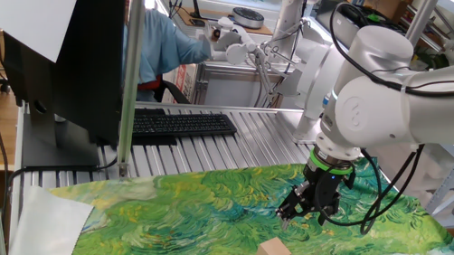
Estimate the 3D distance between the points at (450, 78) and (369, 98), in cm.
10.4
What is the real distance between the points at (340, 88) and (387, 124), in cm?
20.9
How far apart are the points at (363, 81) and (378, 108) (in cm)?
4.6
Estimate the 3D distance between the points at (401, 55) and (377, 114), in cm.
14.8
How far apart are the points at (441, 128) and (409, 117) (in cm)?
4.1
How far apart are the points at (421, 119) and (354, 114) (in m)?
0.10
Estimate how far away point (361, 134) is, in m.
0.55
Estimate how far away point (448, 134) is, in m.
0.47
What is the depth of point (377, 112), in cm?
52.6
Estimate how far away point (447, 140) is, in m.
0.48
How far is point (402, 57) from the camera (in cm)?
61.7
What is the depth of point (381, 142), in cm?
54.6
